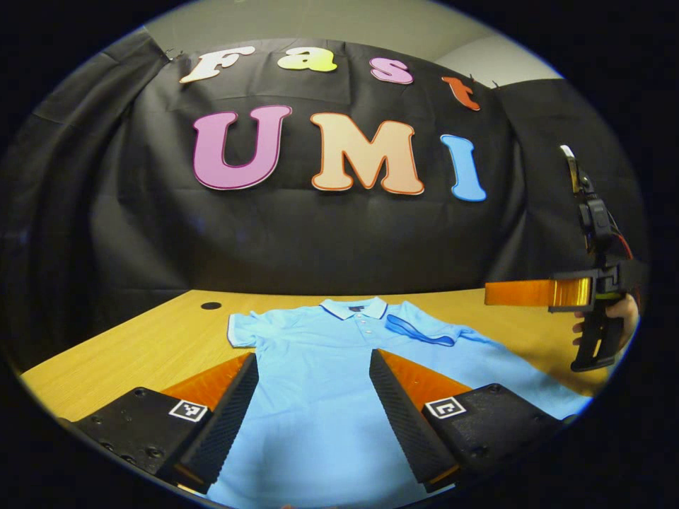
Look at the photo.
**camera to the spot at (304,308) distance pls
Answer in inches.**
The spot at (304,308) sits 20.1 in from the camera.

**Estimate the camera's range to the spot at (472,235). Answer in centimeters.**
From where the picture was taken, the spot at (472,235) is about 66.7 cm away.

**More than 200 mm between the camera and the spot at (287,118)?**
Yes

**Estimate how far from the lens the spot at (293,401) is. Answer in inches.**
From the lens, the spot at (293,401) is about 7.5 in away.

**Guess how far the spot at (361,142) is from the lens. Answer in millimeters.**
The spot at (361,142) has a depth from the camera of 579 mm.

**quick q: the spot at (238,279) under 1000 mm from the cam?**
Yes

